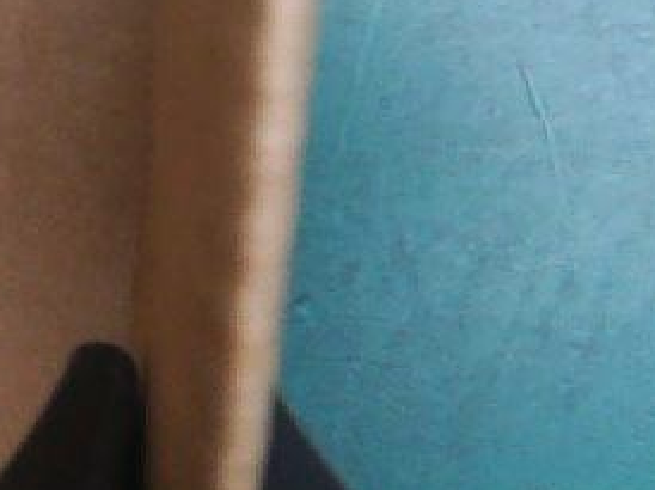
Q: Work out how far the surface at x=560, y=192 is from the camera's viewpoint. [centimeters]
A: 18.8 centimetres.
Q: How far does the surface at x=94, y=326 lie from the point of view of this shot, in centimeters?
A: 18.2 centimetres.
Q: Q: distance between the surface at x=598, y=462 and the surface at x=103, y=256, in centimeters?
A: 8.6 centimetres.
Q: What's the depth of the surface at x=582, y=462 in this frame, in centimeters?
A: 20.3 centimetres.
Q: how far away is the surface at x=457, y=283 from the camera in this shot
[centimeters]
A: 19.2 centimetres.
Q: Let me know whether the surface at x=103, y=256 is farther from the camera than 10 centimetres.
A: Yep.
